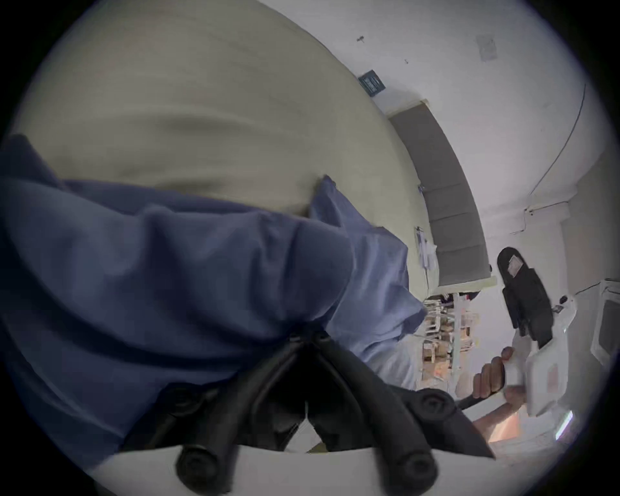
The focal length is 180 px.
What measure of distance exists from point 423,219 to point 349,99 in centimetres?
57.9

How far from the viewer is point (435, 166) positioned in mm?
765

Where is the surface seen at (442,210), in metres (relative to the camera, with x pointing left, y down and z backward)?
(-0.650, -0.192, -0.742)

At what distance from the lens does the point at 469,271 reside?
64.3cm

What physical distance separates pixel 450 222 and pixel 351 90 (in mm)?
724

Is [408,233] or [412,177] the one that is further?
[412,177]

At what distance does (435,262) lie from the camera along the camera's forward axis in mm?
706

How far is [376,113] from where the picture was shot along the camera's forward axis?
628 mm

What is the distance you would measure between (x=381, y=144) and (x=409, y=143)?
0.625m

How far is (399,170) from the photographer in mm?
559

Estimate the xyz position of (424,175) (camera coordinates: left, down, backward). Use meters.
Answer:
(-0.604, -0.392, -0.801)

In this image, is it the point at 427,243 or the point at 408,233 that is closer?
the point at 408,233

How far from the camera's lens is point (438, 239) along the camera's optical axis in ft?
2.454

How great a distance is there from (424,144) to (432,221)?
460 millimetres

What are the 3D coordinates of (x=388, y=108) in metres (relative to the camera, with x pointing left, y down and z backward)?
(-0.534, -0.970, -0.941)

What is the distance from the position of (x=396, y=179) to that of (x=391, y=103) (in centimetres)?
92.9

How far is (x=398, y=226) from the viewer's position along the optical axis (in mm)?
393

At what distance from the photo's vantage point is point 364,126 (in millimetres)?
381

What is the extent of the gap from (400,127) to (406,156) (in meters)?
0.312

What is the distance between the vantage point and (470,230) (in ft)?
2.142
